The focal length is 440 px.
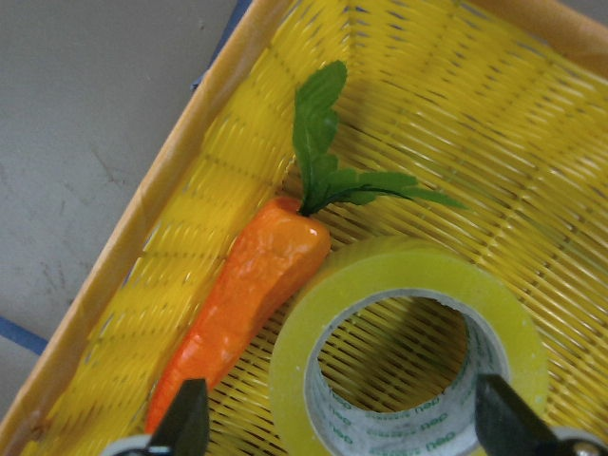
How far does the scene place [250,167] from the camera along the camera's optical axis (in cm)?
19.6

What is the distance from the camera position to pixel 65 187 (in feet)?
0.77

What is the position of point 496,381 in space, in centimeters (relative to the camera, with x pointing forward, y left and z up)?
(13.6, -5.8, -4.9)

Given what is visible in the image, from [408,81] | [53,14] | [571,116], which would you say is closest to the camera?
[571,116]

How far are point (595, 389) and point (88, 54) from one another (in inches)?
12.27

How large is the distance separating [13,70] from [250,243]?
0.534 feet

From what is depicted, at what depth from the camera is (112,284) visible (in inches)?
6.56

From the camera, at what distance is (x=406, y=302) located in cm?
22.3

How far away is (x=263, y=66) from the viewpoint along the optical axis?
164 mm

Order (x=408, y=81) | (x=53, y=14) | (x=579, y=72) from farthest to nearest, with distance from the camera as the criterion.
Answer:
(x=53, y=14) > (x=408, y=81) > (x=579, y=72)

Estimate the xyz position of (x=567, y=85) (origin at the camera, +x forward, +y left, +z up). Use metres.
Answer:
(0.163, -0.096, 0.052)

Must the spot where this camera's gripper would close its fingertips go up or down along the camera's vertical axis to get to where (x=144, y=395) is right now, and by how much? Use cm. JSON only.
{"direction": "down", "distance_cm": 2.6}

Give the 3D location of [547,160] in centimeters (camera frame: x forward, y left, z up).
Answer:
(21.1, -11.4, 3.1)

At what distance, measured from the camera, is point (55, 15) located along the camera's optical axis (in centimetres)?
22.8

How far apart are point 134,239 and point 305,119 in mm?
90

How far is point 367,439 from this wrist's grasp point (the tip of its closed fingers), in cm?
6.1

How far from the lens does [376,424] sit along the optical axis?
21.5 cm

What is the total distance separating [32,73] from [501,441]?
268 millimetres

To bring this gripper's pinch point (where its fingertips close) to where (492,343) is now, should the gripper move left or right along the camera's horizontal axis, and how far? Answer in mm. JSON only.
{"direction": "right", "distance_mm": 62}

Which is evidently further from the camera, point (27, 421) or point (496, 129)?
point (496, 129)

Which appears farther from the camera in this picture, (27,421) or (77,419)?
(77,419)

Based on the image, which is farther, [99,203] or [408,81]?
[99,203]

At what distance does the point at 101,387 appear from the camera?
7.69 inches

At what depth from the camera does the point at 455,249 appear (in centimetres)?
22.1

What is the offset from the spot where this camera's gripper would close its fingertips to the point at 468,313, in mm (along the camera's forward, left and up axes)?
(12, -52, 25)

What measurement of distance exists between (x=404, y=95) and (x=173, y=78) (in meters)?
0.12

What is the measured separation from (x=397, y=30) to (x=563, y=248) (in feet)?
0.43
